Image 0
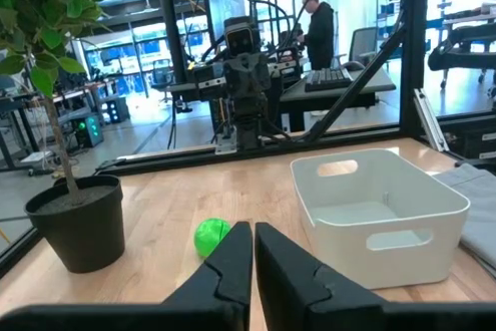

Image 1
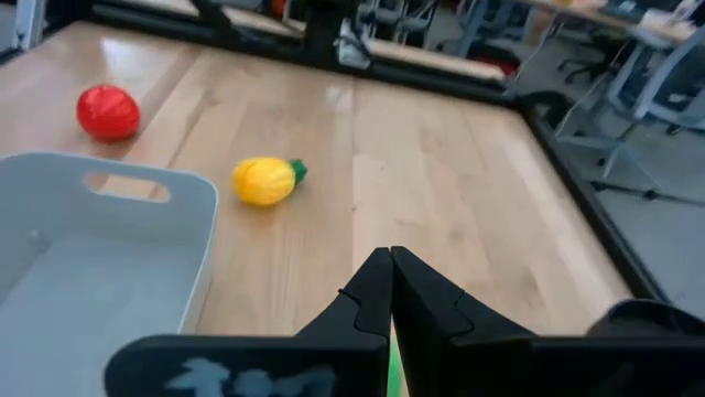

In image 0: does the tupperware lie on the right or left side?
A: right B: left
A
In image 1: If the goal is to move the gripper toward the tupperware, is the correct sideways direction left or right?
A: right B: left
B
